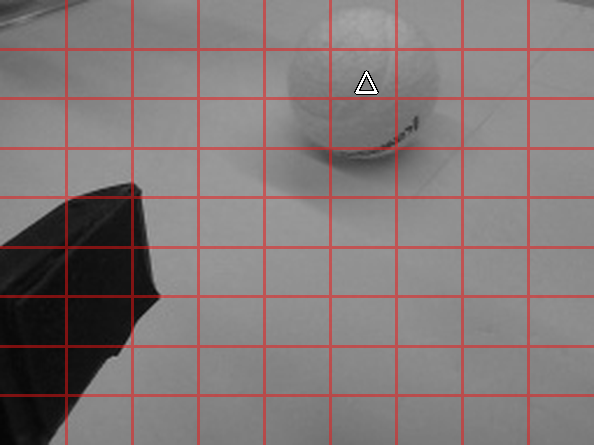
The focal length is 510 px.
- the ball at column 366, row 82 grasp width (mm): 63
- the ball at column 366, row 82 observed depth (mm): 192
